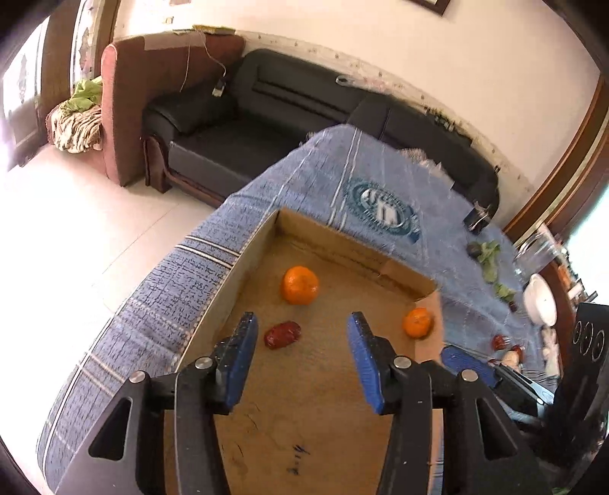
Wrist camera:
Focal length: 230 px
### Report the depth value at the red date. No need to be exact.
~7 in

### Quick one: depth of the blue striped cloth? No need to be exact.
~6 in

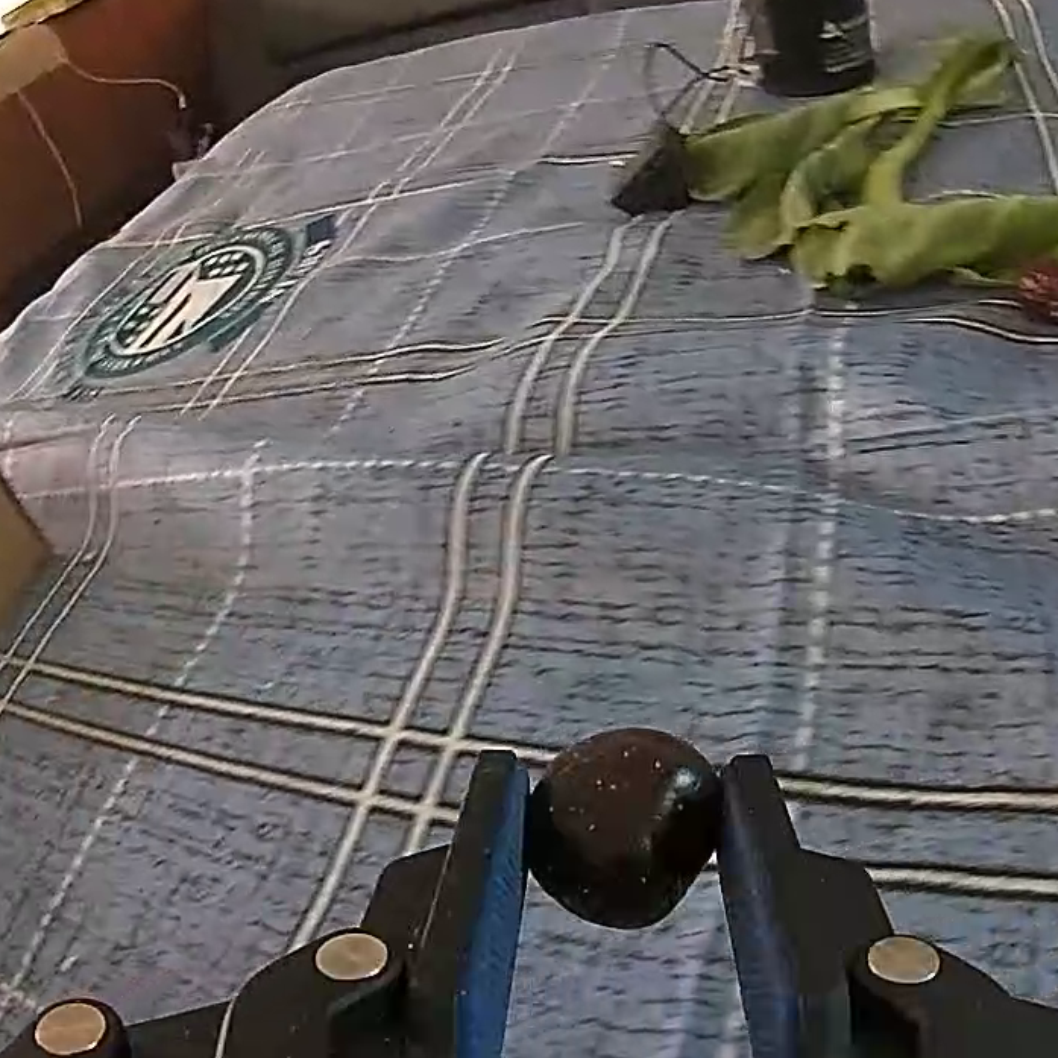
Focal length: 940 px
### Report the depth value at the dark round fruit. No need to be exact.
~4 in

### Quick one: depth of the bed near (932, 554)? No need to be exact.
~7 in

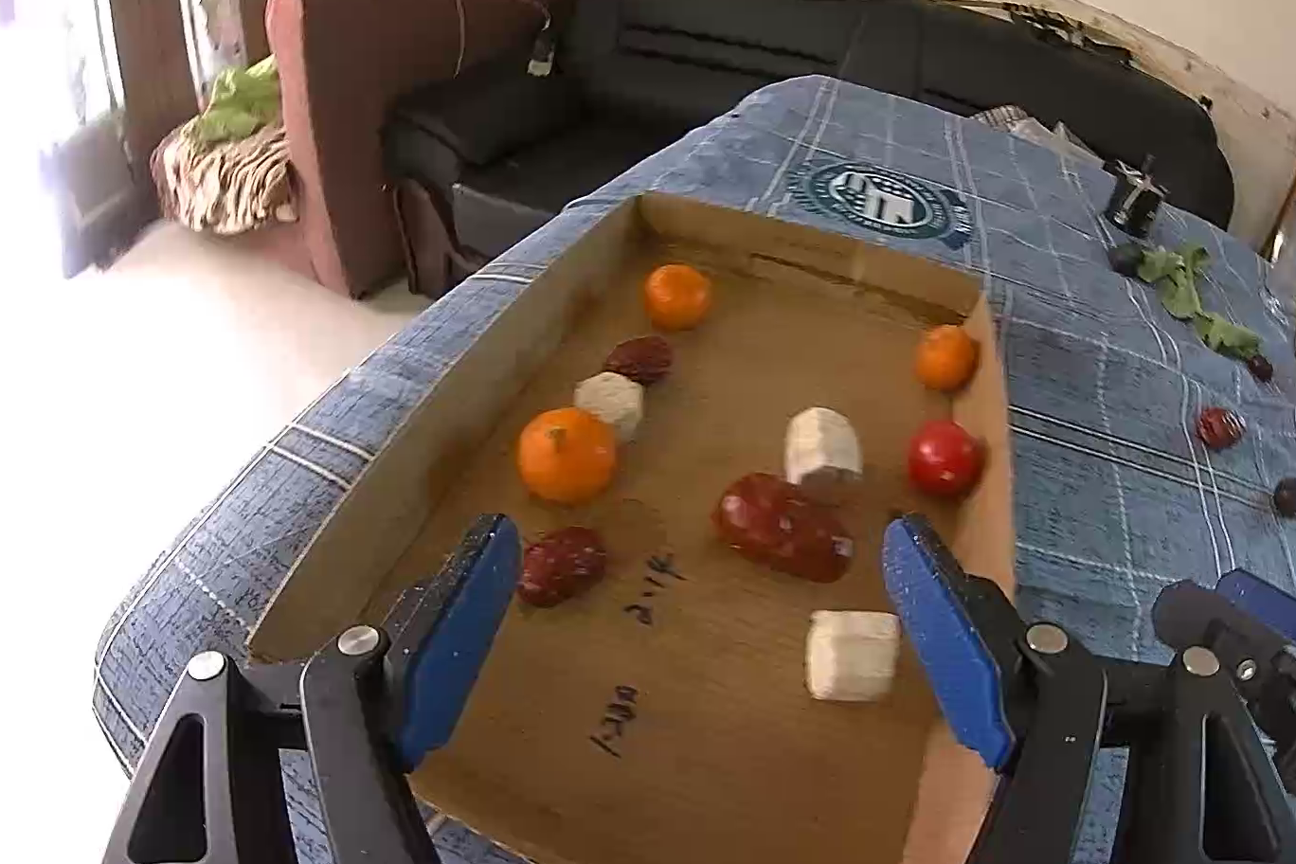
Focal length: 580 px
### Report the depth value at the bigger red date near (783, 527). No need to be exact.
~7 in

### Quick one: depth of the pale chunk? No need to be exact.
~6 in

